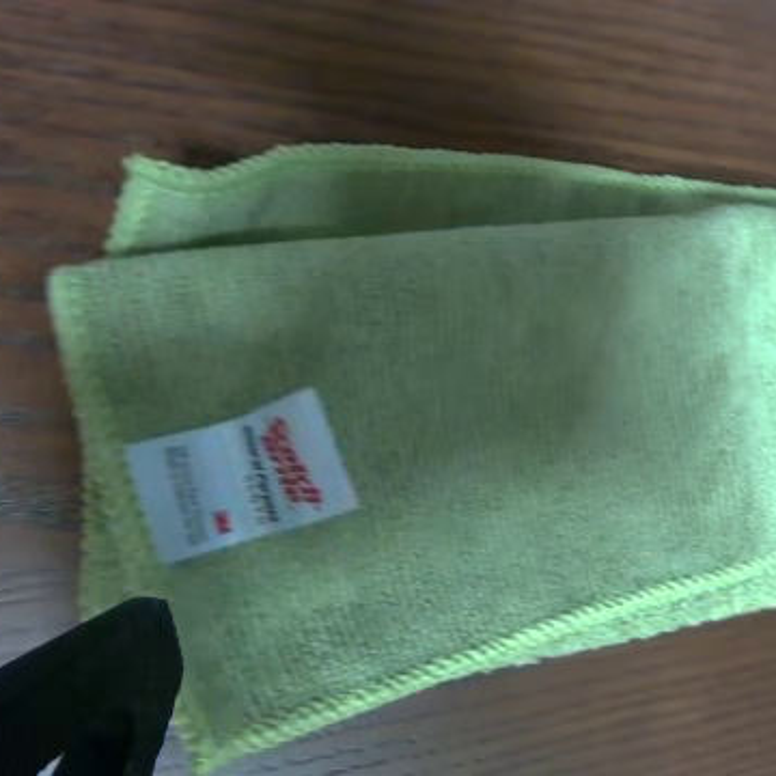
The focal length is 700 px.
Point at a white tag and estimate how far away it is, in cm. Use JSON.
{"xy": [242, 481], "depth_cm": 11.8}
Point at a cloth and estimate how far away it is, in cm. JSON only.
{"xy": [712, 399], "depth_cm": 16.1}
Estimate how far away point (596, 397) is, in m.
0.152
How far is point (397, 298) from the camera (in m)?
0.134
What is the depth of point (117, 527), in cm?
11.2
